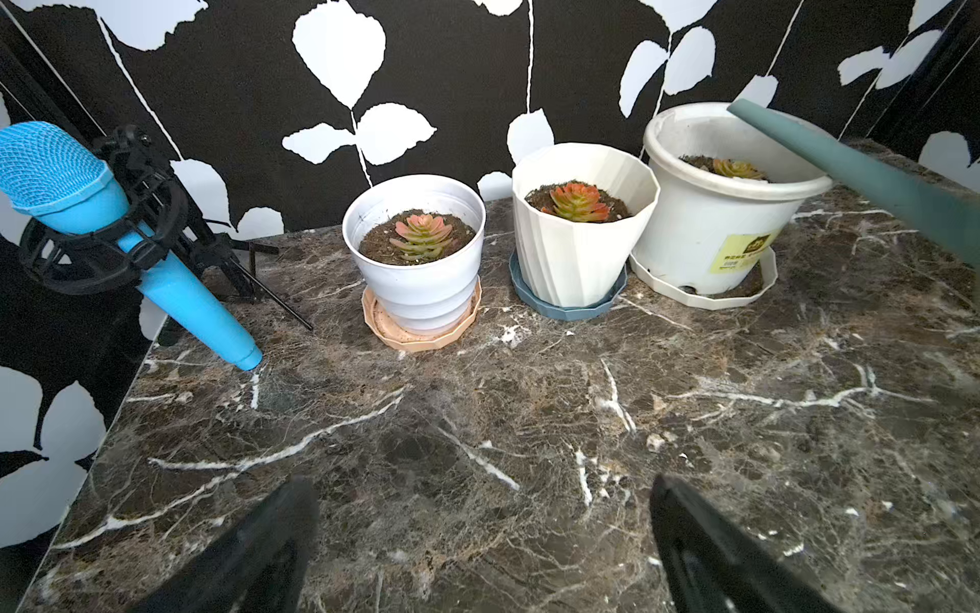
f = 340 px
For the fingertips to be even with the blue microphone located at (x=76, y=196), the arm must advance 0.147 m.
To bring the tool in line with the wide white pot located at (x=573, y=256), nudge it right.
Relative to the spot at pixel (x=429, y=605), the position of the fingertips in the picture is higher.
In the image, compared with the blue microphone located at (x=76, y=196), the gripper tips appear lower.
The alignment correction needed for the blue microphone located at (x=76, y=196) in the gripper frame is 0.242 m to the left and 0.045 m up.
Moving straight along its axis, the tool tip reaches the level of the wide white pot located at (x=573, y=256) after 0.234 m.
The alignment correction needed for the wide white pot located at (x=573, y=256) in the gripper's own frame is 0.084 m to the right and 0.023 m down.
